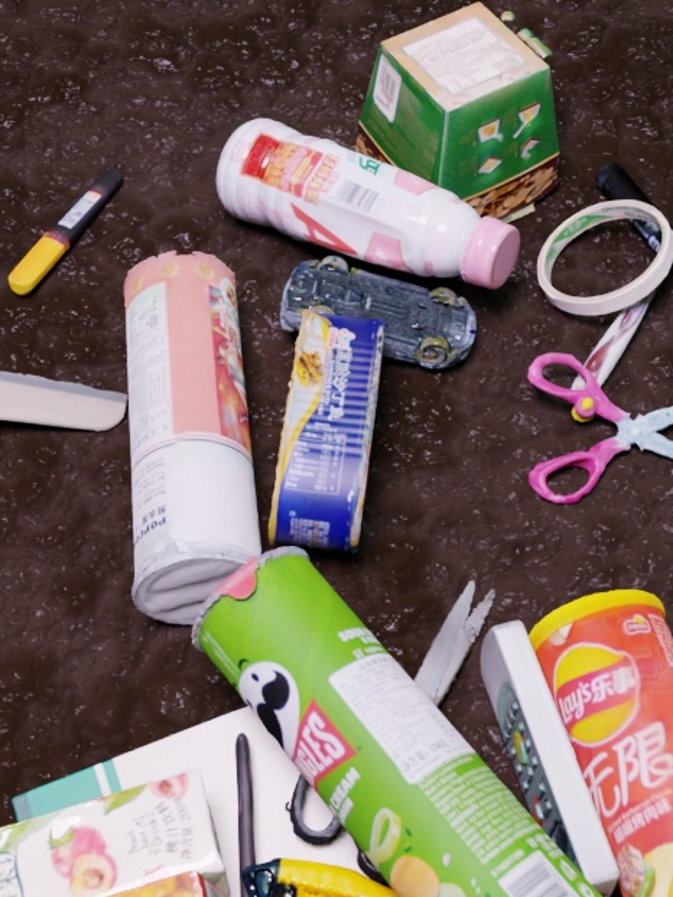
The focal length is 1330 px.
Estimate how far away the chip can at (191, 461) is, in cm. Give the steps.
Opposite edges: (181, 254), (193, 623)
Real size across the view: about 20.8 cm
Size in the image = sqrt((193 - 181)^2 + (623 - 254)^2) = 369 px
Depth = focal length * real size / size in the image = 1330 * 20.8 / 369 = 75.0 cm
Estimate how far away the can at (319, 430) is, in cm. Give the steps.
Opposite edges: (344, 316), (311, 548)
Real size across the view: about 13.1 cm
Size in the image = sqrt((344 - 311)^2 + (548 - 316)^2) = 234 px
Depth = focal length * real size / size in the image = 1330 * 13.1 / 234 = 74.5 cm
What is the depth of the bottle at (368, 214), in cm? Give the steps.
Opposite edges: (218, 158), (515, 264)
Real size across the view: about 19.7 cm
Size in the image = sqrt((515 - 218)^2 + (264 - 158)^2) = 315 px
Depth = focal length * real size / size in the image = 1330 * 19.7 / 315 = 83.2 cm
